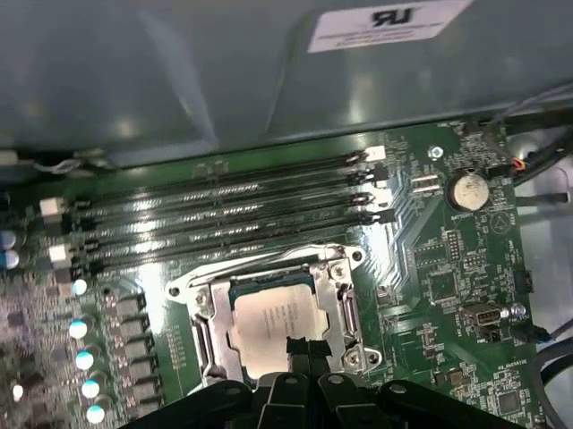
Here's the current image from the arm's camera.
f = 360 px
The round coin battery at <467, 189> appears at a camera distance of 189 millimeters.
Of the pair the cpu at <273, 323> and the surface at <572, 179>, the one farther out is the surface at <572, 179>.
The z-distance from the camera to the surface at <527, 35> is 92 millimeters.
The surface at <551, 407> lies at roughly 197 millimeters from the camera.
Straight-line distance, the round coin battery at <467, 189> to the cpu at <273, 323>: 124 millimeters.
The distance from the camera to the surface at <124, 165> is 173 millimeters.
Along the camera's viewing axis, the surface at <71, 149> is 142 millimeters out.
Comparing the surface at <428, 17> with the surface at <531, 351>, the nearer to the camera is the surface at <428, 17>.
